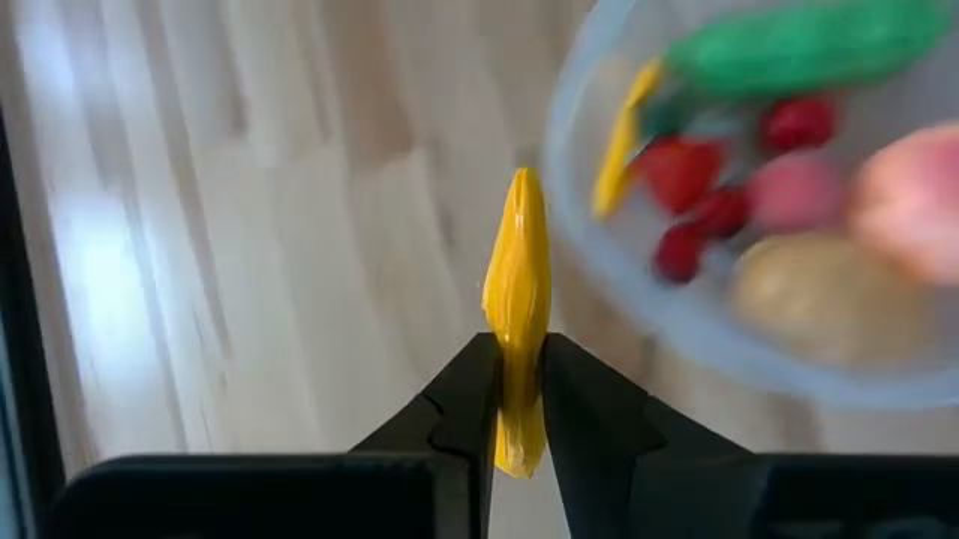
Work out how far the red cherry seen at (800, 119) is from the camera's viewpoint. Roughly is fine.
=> roughly 17 centimeters
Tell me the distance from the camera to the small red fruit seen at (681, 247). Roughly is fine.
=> roughly 16 centimeters
